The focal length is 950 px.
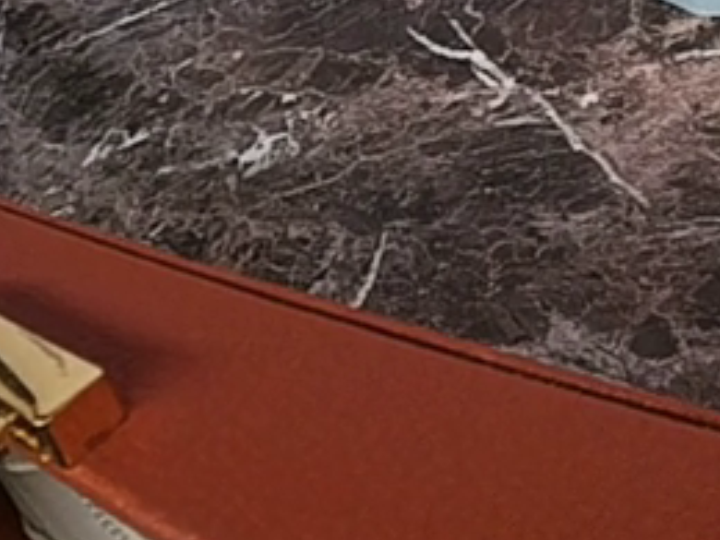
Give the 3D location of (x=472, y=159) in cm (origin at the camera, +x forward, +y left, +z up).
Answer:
(39.1, -4.7, 4.5)

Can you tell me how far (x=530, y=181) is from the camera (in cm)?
37.1

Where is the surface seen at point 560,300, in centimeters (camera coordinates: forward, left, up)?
(33.4, -7.1, -1.2)

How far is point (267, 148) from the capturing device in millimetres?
449

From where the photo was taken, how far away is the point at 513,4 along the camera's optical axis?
435 mm

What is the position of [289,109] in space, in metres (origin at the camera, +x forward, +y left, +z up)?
(0.461, 0.034, 0.079)

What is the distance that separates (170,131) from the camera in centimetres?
49.1

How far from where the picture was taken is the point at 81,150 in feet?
1.705

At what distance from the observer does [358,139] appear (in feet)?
1.395

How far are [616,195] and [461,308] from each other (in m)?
0.072

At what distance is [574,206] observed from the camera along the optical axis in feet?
1.161

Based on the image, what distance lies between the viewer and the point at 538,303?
0.337 m

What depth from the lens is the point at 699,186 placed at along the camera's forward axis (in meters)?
0.334
